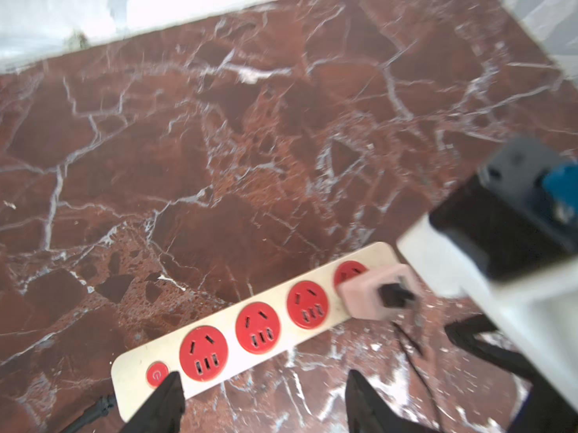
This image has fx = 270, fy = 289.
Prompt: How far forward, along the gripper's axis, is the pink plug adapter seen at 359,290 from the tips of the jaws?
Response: 8.7 centimetres

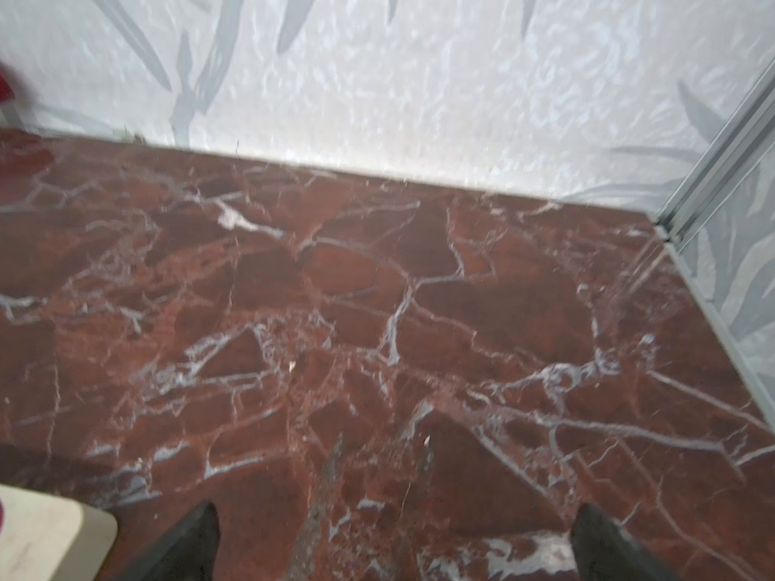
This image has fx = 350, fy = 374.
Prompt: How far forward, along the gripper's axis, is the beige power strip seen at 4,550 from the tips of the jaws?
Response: 2.7 centimetres

